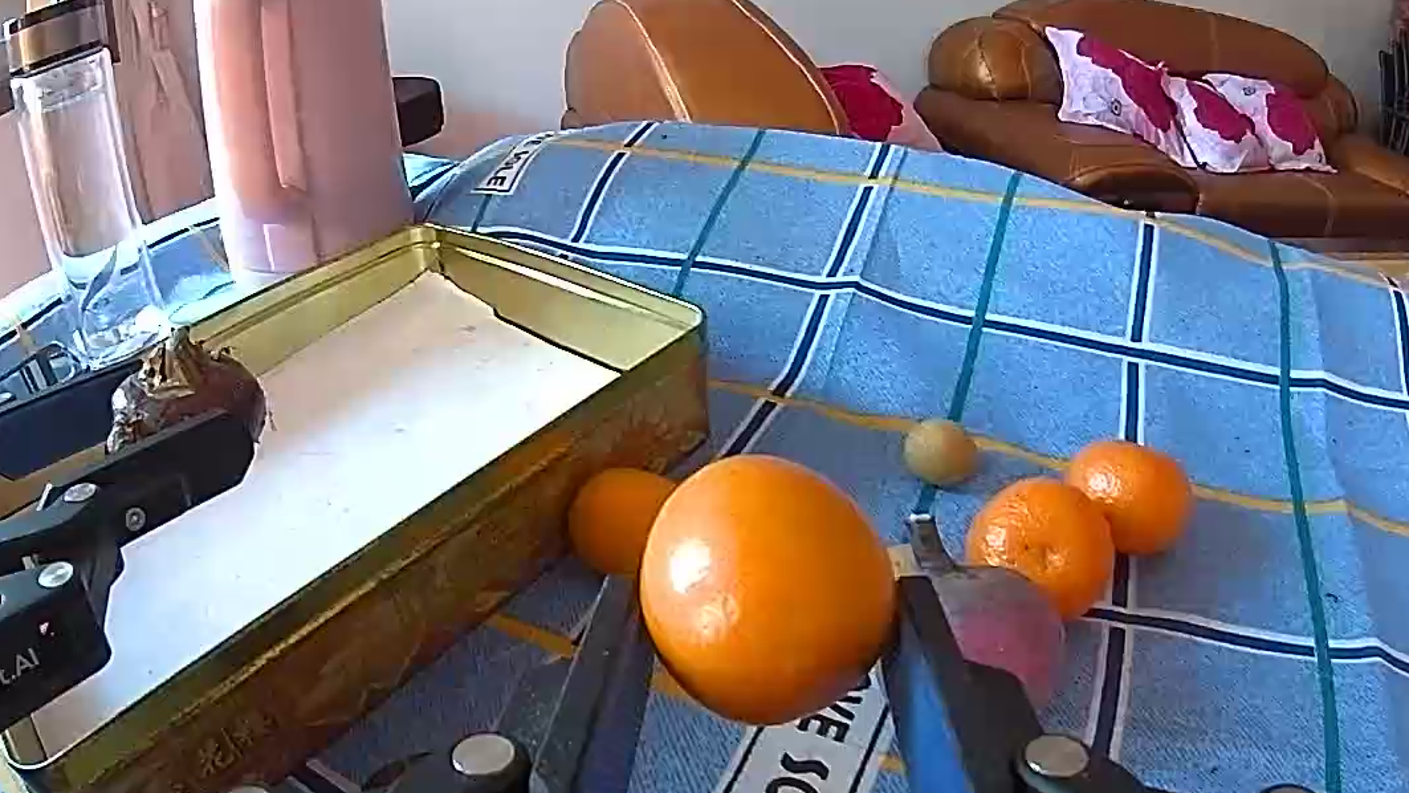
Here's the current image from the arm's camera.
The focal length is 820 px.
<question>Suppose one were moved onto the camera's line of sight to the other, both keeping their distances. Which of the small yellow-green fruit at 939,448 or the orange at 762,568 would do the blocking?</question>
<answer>the orange</answer>
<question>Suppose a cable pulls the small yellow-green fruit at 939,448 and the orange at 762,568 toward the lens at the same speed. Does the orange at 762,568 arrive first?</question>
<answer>yes</answer>
